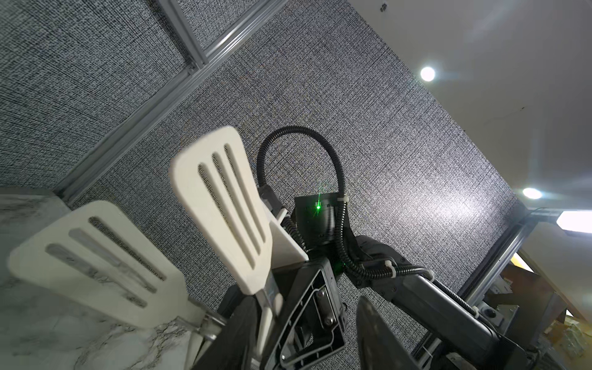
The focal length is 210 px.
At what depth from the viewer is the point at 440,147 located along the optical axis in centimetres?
66.0

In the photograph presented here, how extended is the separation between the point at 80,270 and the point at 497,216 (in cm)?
94.4

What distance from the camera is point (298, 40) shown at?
2.041 ft

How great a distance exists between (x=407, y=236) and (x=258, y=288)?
2.056 feet

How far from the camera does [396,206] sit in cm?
63.6

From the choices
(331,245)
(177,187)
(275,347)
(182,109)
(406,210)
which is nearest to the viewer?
(177,187)

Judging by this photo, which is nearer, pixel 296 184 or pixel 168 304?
pixel 168 304

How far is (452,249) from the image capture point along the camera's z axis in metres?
0.653

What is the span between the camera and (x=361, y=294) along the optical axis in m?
0.607

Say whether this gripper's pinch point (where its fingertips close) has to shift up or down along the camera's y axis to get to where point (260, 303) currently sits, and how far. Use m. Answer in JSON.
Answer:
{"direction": "down", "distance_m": 0.018}

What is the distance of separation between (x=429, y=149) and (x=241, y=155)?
0.699m

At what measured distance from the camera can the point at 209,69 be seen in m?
0.583

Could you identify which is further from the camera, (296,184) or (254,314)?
(296,184)

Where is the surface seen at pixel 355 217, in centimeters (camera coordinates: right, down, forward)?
(15.2, 7.9, 61.9)

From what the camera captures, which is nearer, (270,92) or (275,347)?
(275,347)

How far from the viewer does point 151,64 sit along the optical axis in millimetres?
488

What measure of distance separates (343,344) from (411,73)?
0.745m

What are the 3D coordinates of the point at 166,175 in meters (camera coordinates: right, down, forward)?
(-0.384, -0.036, 0.570)

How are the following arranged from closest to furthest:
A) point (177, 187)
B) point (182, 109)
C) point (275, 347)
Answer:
1. point (177, 187)
2. point (275, 347)
3. point (182, 109)

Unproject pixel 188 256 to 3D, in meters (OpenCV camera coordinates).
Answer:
(-0.323, 0.174, 0.569)

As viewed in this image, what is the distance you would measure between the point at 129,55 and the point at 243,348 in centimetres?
59.6

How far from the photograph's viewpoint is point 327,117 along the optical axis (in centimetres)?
62.3

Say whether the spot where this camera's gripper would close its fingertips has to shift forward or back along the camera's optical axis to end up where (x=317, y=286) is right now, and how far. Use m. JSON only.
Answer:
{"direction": "forward", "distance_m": 0.074}

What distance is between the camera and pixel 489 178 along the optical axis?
2.219 feet

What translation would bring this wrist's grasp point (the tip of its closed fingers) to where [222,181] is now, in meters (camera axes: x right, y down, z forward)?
(-0.038, -0.055, 0.004)

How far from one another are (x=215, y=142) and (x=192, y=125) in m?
0.580

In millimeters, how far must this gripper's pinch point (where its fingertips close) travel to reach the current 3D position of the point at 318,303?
81
